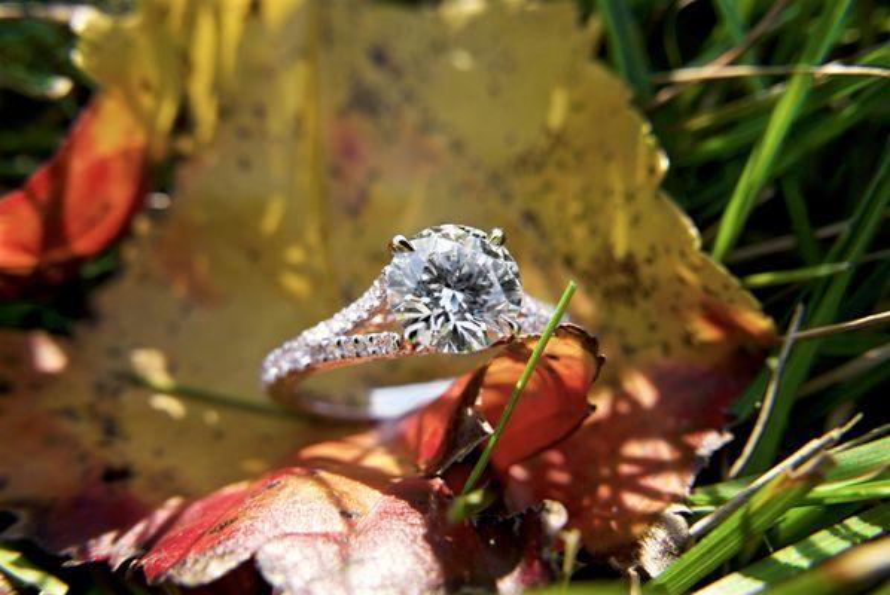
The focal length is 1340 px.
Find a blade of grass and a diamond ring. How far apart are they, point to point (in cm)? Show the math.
Blade of grass: pixel (520, 388), depth ≈ 7.7 cm
Diamond ring: pixel (413, 314), depth ≈ 8.2 cm
Offset across the image ≈ 0.8 cm
Depth offset = 8.2 − 7.7 = 0.5 cm
Total distance = √(offset across the image² + depth offset²) = √(0.8² + 0.5²) = 0.9 cm
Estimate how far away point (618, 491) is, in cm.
8.5
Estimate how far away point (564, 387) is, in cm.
8.1
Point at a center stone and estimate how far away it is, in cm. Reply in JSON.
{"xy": [454, 289], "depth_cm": 8.3}
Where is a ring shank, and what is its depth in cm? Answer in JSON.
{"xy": [356, 350], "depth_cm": 8.6}
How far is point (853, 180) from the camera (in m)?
0.103
